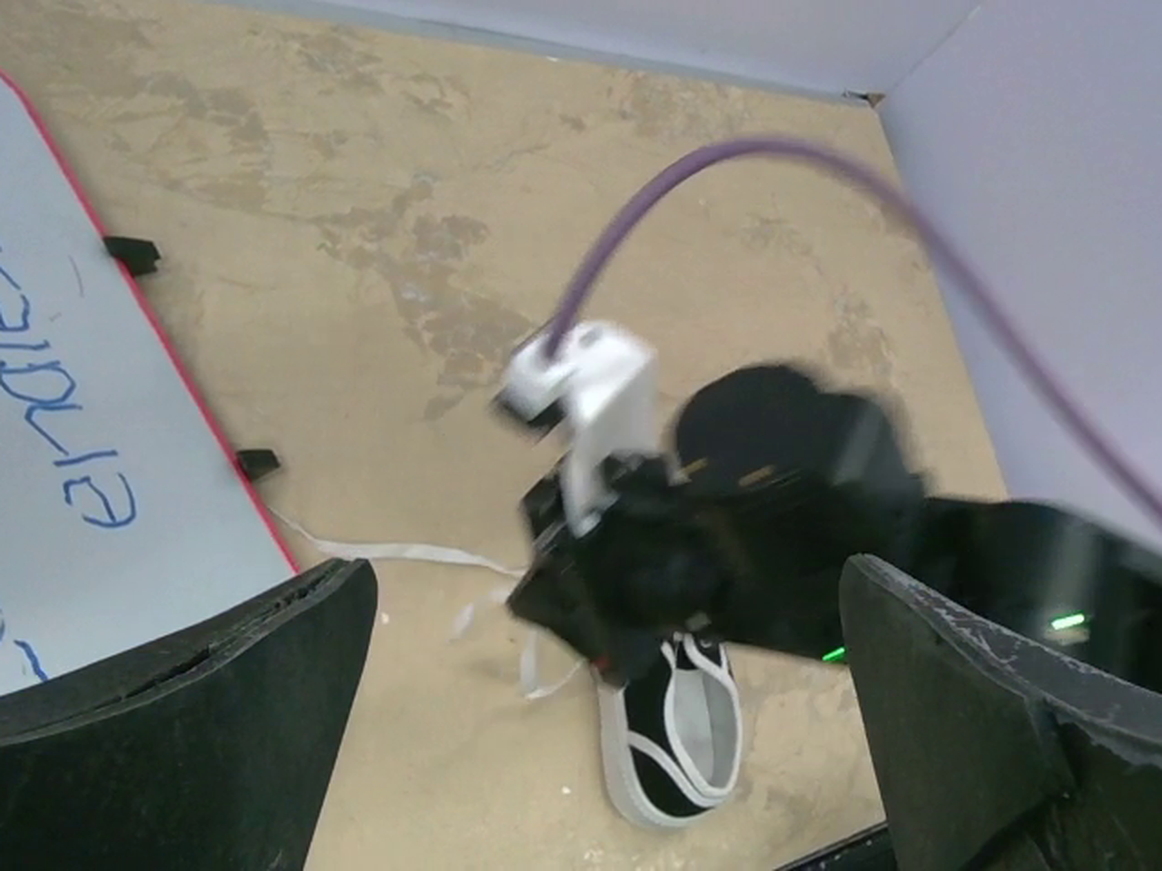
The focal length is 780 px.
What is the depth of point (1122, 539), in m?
0.249
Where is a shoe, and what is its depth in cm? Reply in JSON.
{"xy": [669, 715], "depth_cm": 48.8}
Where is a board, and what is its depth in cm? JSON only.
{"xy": [69, 530], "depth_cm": 34.0}
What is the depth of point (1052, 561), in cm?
24.2
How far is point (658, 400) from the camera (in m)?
0.645
